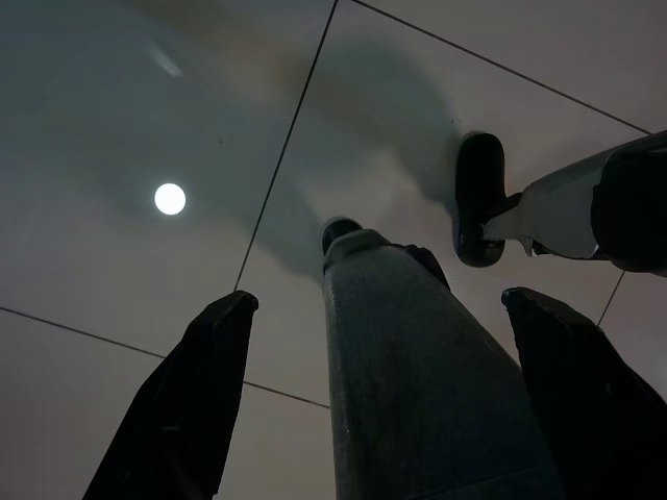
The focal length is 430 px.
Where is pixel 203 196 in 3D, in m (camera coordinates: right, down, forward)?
(-0.200, -0.077, 0.604)

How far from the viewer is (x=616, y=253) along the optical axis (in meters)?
0.312

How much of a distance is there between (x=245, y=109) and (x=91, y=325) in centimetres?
39.6

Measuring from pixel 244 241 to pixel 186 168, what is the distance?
0.434 feet

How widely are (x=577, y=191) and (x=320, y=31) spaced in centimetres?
40.4

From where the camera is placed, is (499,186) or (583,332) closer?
(583,332)

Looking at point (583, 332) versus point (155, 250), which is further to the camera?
point (155, 250)

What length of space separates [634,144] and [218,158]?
0.488 metres

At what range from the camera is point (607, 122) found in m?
0.649

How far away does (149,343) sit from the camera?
25.18 inches

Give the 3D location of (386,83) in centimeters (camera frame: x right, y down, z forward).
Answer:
(6.3, -23.8, 60.1)

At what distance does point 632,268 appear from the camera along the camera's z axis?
0.998ft

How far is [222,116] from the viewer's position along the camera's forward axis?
0.585m

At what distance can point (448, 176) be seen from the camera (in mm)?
638

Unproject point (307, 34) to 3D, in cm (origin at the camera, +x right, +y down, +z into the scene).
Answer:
(-4.8, -29.6, 57.6)

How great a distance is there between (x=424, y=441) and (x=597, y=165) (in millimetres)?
336

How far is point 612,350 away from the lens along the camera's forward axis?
0.259ft

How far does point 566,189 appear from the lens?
385mm

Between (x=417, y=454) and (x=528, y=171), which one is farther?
(x=528, y=171)

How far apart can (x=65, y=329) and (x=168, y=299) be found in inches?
6.32

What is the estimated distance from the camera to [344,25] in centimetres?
58.0
